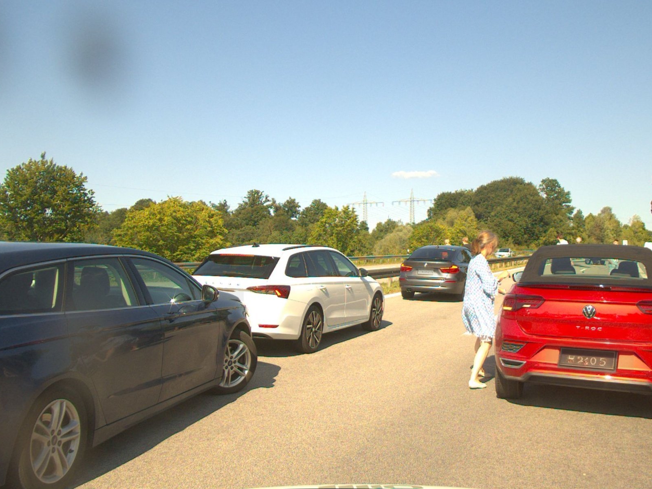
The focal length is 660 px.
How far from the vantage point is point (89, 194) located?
39993 mm

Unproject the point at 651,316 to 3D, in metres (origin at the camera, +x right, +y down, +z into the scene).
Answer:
(2.80, 0.59, 5.62)

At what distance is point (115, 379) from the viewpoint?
4507 millimetres

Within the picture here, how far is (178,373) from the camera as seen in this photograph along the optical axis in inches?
212

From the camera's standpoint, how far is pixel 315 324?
30.1ft

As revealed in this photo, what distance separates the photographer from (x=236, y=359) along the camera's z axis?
6667 millimetres

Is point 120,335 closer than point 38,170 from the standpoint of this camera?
Yes

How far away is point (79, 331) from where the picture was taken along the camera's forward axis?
4.22 meters

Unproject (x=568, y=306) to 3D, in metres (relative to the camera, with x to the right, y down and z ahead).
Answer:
(2.18, 0.53, 5.87)

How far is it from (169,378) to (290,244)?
15.7ft

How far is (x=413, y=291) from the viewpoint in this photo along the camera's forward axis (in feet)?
60.2

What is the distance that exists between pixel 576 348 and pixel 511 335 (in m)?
0.59

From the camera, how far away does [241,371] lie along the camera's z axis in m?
6.76

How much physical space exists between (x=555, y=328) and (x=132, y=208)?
150 ft

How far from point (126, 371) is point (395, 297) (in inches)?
566

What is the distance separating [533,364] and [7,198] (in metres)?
37.1

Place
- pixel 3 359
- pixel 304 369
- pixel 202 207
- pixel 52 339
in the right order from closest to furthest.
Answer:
pixel 3 359, pixel 52 339, pixel 304 369, pixel 202 207

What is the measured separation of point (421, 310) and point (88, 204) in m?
29.4

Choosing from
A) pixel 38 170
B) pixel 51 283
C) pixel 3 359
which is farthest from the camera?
pixel 38 170

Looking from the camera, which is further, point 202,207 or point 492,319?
point 202,207

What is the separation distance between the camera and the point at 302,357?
29.1ft

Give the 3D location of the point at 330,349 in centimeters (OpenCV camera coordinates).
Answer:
(7, 144, 945)

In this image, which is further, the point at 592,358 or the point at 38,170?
the point at 38,170
